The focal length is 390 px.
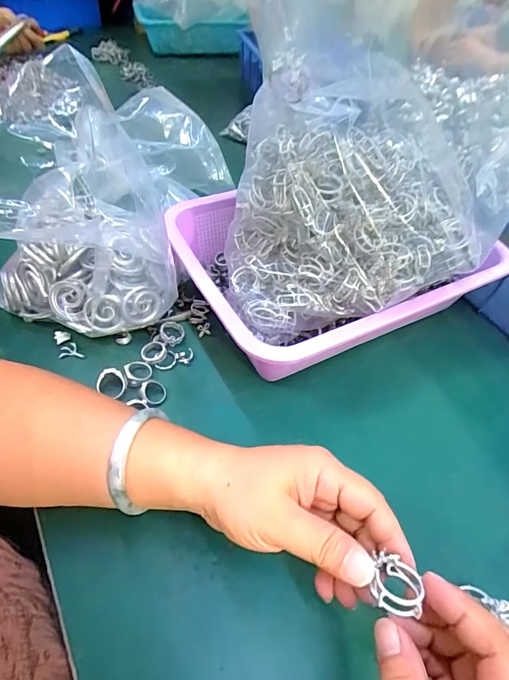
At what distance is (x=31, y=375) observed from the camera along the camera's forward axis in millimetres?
279

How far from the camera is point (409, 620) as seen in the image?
20.2 centimetres

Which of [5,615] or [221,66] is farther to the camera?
[221,66]

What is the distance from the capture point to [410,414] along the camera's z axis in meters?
0.361

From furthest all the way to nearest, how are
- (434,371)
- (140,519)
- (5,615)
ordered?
1. (434,371)
2. (140,519)
3. (5,615)

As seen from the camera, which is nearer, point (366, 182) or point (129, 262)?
point (366, 182)

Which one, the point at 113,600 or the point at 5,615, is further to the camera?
the point at 113,600

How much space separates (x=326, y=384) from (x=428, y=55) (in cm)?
107.5

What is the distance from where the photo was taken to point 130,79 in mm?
779

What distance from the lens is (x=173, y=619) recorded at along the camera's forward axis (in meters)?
0.248

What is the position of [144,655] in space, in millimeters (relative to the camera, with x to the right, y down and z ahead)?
(-65, 187, 235)

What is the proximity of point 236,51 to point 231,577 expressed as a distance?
105.7 centimetres

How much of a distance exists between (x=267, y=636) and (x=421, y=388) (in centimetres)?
24.4

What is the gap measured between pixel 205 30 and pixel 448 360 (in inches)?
36.58

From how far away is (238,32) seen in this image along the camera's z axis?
834 millimetres

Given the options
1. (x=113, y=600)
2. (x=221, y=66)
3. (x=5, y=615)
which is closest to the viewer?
(x=5, y=615)

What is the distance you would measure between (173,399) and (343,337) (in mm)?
154

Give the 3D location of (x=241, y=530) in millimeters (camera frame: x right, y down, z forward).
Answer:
(-7, 104, 217)

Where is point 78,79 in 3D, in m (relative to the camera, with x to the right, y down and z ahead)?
(-0.125, -0.184, 0.276)

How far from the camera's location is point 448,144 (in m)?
0.688

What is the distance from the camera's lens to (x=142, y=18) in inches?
30.27

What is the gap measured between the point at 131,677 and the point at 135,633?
2.1cm

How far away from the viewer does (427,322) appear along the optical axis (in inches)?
16.93
